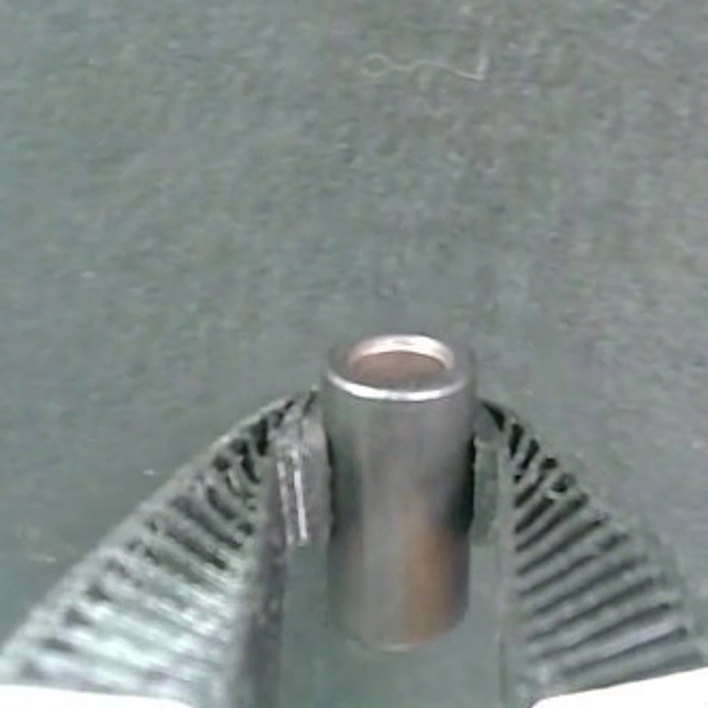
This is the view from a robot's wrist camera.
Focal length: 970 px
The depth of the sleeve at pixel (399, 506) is 12 cm.
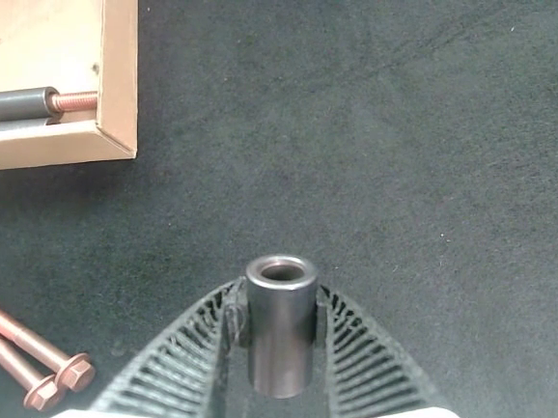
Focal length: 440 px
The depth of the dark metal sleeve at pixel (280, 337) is 12 cm.
